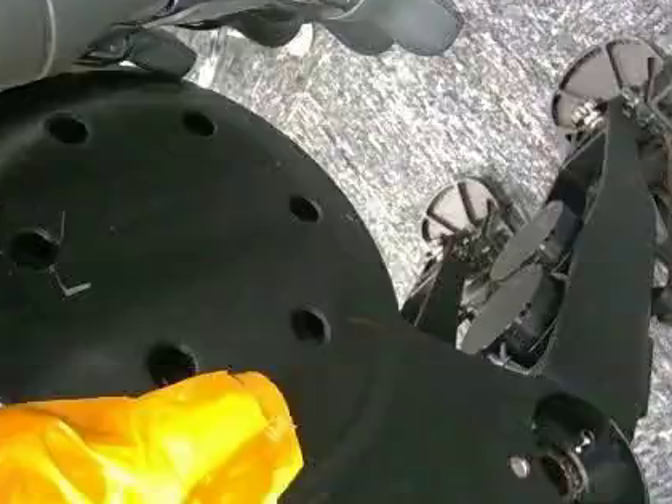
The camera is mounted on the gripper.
pixel <52, 154> range from camera: 0.127 m
pixel <170, 370> range from camera: 0.120 m
pixel <124, 260> range from camera: 0.122 m
pixel <466, 66> range from camera: 0.595 m
pixel <34, 170> range from camera: 0.123 m
